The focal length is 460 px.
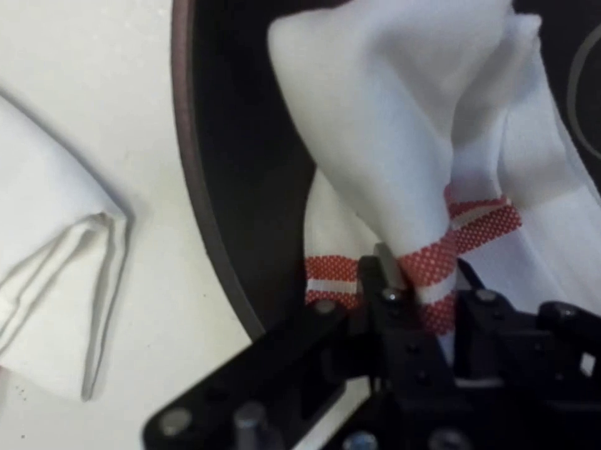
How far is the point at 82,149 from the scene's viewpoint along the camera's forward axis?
0.743ft

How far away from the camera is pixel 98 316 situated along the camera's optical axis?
24.7cm

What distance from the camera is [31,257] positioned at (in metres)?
0.225

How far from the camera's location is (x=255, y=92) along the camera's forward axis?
16.5cm

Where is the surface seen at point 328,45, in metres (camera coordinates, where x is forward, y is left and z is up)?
(0.115, -0.007, 0.045)

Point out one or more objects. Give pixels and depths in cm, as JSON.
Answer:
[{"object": "bunched cloth", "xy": [399, 155], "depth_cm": 11.9}]

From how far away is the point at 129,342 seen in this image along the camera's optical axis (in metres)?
0.255

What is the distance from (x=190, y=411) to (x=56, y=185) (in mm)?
164

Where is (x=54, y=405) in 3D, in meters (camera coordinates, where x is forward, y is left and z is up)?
(0.283, 0.147, -0.109)

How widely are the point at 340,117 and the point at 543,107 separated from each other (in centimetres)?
7.7

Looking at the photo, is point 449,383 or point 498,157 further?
point 498,157

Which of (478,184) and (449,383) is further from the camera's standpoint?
(478,184)

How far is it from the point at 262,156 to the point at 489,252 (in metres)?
0.090

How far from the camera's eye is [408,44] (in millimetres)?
116

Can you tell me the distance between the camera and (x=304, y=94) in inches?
4.69

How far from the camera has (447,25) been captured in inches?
4.62

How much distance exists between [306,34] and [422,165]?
0.046m

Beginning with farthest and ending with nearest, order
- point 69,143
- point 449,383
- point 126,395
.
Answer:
point 126,395, point 69,143, point 449,383
